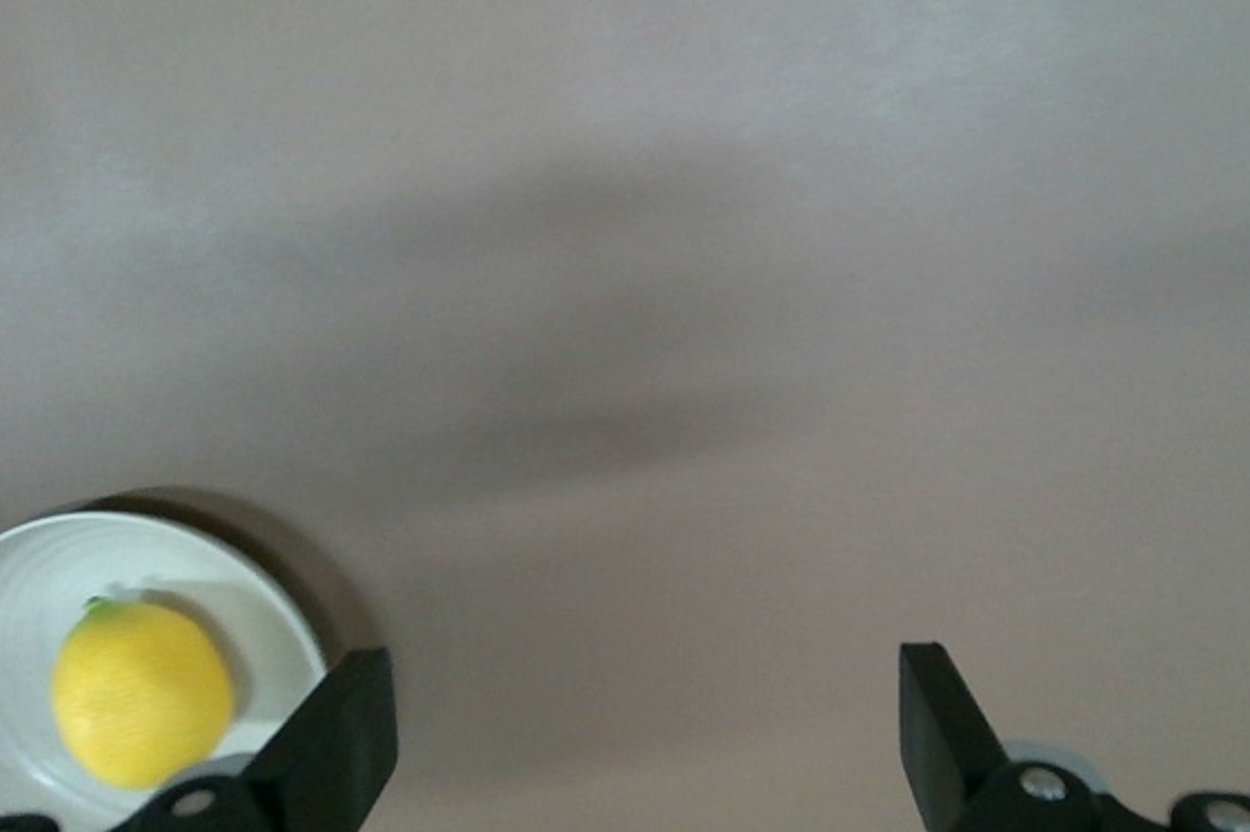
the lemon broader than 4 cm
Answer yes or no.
yes
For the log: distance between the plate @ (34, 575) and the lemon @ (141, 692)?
around 9.5 cm
